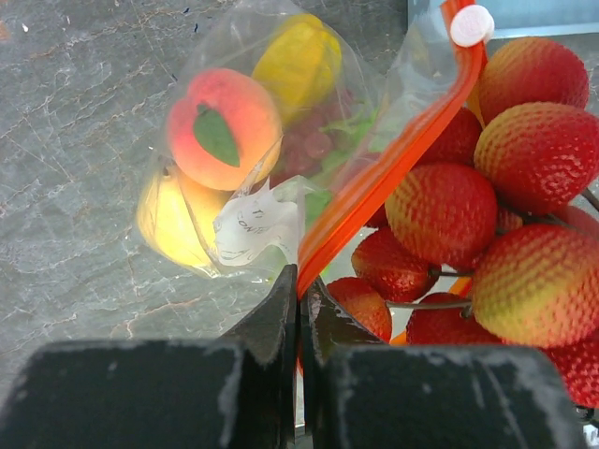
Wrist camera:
**What's the z-distance of the spot at pixel 319,92 from the camera? Give it in m. Just the number.**
0.29

**closer one? the spot at pixel 410,200 / the spot at pixel 122,49**
spot at pixel 410,200

**Is it more than 0.07 meters from the camera to the spot at pixel 431,262? Yes or no?**
Yes

**Tell me the distance from the viewpoint to the spot at pixel 408,139. Give it in m. Just the number.**
0.12

**Tell me if the spot at pixel 120,132 is nearer to the camera than 0.1 meters. Yes or no?**
No

